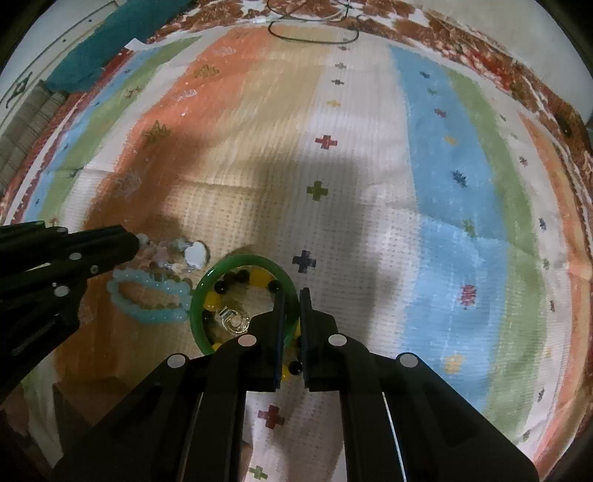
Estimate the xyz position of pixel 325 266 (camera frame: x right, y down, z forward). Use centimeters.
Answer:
(2.1, 1.7, 15.7)

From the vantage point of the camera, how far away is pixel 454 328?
138 mm

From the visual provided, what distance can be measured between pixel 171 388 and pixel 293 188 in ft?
0.515

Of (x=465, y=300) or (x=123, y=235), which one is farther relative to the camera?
(x=465, y=300)

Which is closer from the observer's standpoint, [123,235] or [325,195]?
[123,235]

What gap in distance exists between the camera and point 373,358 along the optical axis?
70 millimetres

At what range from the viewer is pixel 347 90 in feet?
0.729

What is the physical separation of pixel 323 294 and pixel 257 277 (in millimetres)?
46

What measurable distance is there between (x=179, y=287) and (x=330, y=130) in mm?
190

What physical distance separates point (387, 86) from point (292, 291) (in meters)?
0.280

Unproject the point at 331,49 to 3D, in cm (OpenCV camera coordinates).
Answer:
(5.7, -30.8, 26.2)

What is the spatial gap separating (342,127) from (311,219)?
106mm

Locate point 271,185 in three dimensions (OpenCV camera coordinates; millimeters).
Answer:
(-20, -46, 178)

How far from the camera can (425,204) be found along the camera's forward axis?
0.170m

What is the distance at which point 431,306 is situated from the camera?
0.144 m

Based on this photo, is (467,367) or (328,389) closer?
(328,389)

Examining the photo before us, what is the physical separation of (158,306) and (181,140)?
16.4 cm

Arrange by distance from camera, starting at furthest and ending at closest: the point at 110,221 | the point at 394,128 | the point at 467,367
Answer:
the point at 394,128
the point at 110,221
the point at 467,367

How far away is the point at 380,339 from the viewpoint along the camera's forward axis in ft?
0.453

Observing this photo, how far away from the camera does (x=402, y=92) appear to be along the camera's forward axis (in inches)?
8.92

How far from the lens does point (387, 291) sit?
0.486 feet

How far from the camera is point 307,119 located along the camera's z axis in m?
0.203

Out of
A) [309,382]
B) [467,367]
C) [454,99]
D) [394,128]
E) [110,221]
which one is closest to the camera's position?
[309,382]
